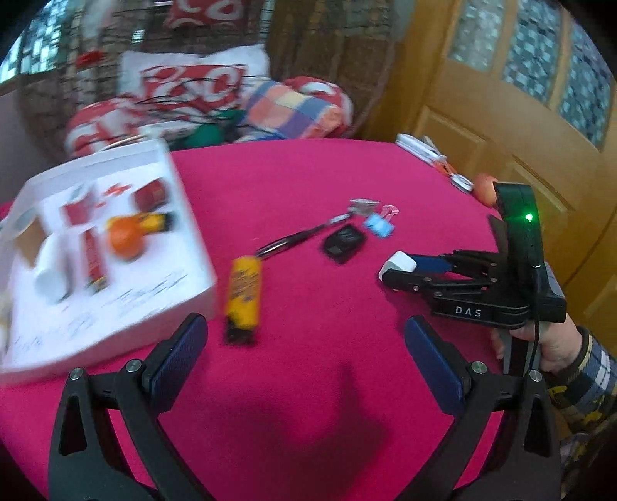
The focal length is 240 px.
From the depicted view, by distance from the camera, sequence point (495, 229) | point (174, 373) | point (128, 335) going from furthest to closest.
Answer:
point (495, 229), point (128, 335), point (174, 373)

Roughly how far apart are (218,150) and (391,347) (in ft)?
1.273

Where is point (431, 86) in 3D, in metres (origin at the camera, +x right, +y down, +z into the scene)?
(0.394, -0.520, 0.532)

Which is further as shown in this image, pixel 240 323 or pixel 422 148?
pixel 422 148

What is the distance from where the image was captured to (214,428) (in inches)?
4.37

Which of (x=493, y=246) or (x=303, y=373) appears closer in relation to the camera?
(x=303, y=373)

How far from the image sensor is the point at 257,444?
11.1cm

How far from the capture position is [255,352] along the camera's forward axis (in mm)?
157

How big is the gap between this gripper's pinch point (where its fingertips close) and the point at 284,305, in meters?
0.063

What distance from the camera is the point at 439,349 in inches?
3.02

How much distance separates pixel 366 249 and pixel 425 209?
0.197m

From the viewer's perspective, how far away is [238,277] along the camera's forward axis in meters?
0.185

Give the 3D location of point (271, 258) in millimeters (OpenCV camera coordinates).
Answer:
(-32, 6, 224)

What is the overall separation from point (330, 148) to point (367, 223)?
0.257 m

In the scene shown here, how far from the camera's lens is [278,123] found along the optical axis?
0.529 m

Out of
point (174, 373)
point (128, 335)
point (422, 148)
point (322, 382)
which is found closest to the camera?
point (174, 373)

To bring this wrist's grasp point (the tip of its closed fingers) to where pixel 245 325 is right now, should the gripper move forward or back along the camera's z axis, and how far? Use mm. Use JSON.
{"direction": "forward", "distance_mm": 28}

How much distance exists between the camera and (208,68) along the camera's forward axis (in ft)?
1.901

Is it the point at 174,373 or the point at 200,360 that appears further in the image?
the point at 200,360

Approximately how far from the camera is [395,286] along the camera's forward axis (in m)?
0.210

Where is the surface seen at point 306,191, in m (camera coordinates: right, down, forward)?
(0.001, -0.085, 0.323)

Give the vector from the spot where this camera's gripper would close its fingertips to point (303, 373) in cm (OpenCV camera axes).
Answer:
(-0.1, 5.2, 2.3)

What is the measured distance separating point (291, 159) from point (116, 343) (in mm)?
368

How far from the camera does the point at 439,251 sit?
0.297m

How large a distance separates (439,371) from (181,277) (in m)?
0.191

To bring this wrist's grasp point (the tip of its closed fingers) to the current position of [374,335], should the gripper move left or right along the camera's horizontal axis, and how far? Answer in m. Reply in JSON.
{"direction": "right", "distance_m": 0.059}

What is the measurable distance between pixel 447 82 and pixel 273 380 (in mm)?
827
